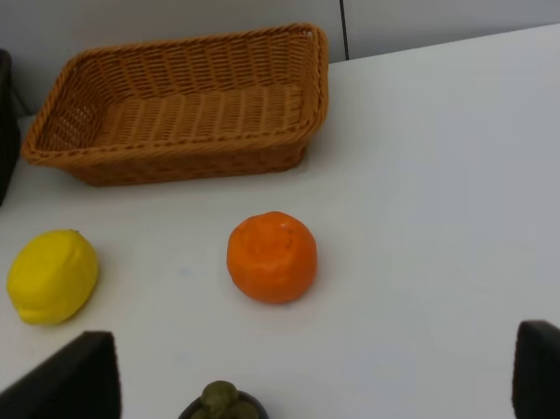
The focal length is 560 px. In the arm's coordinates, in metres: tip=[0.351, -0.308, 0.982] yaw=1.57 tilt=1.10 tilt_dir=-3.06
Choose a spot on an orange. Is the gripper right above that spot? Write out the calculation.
Orange: pixel (272, 257)
Going straight down, the gripper lands: below the picture
Offset right in the picture ≈ -0.055 m
Offset up in the picture ≈ 0.189 m
Picture right, in the arm's axes = (cos(yaw), sin(yaw)) = (cos(1.57), sin(1.57)) = (0.001, 1.000)
Picture up, in the arm's axes = (-sin(yaw), cos(yaw)) = (-1.000, 0.001)
Move = offset right × picture right + offset up × picture up = -0.055 × (0.001, 1.000) + 0.189 × (-1.000, 0.001) = (-0.189, -0.055) m
Target = tip + move = (0.351, -0.308) + (-0.189, -0.055) = (0.162, -0.363) m
Length of the move = √((-0.189)² + (-0.055)²) = 0.197 m
Lined up (within 0.02 m)? 0.197 ≥ 0.02, so no
